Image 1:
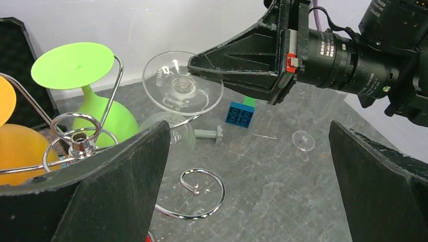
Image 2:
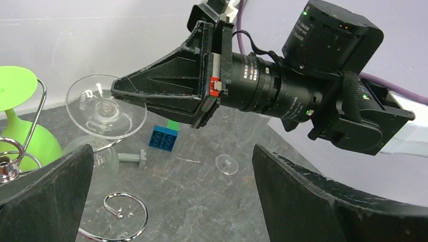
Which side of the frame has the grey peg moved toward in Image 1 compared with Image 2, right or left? right
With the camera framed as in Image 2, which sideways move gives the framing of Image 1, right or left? left
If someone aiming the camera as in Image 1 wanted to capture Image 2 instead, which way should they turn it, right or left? right
